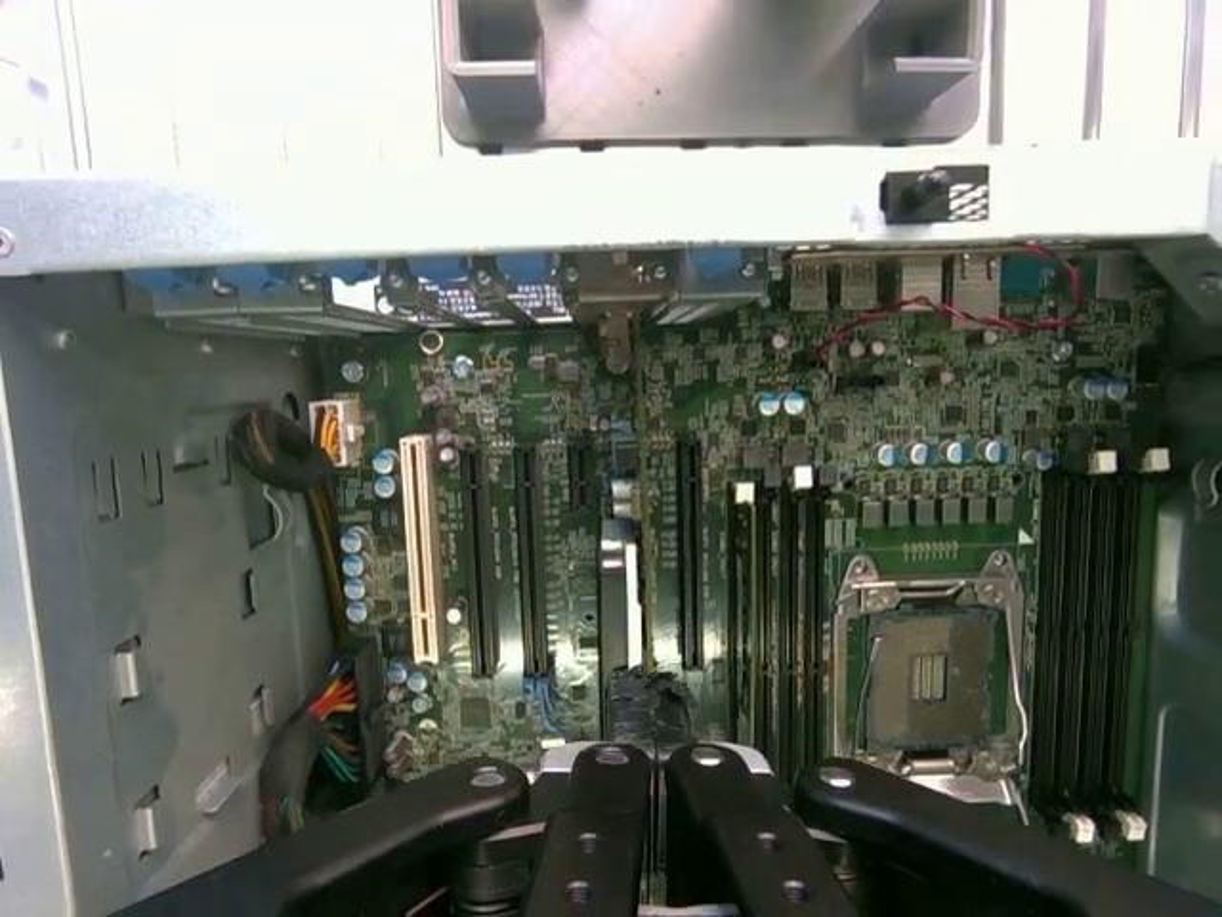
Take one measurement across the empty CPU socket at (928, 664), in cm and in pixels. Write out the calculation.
Actual size ~ 7.3 cm
Endpoints: (926, 577), (930, 751)
Size in the image = sqrt((930 - 926)**2 + (751 - 577)**2) = 174 px
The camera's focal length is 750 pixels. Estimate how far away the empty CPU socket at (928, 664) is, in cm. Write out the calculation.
Depth = focal length * actual size / size in the image = 750 * 7.3 / 174 = 31.5 cm
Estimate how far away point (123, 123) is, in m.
0.29
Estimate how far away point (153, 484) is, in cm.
18.7
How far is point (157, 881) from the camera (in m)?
0.18
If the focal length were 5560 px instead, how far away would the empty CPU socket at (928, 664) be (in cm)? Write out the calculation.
Depth = focal length * actual size / size in the image = 5560 * 7.3 / 174 = 233.3 cm
